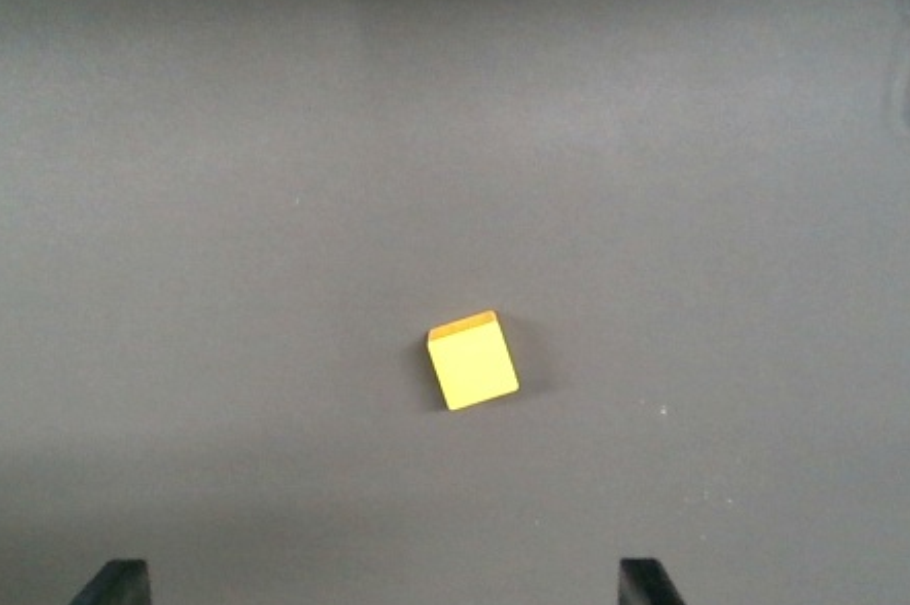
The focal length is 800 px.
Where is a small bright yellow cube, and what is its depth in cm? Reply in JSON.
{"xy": [468, 348], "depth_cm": 54.0}
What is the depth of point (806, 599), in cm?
61.1
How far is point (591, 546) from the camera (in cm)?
60.9
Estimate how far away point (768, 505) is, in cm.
60.2
